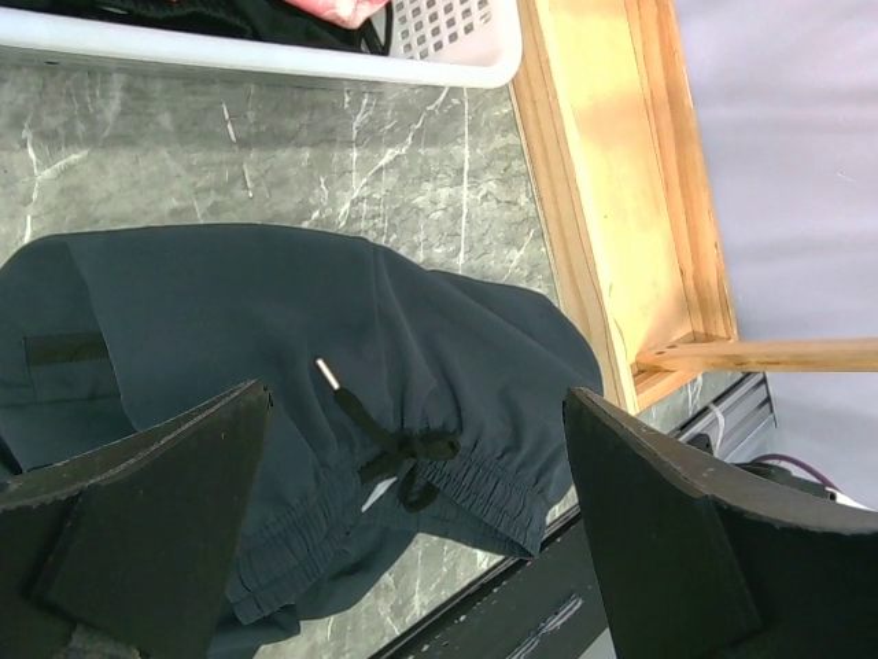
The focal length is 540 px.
What is the projected distance from the fingertips to the black drawstring located at <431, 445> along the approach direction in cm? Number only. Answer: 8.4
Could you work out how far sideways the hand has to go to line up with the black drawstring located at <431, 445> in cm? Number only. Positive means left. Answer: -0.1
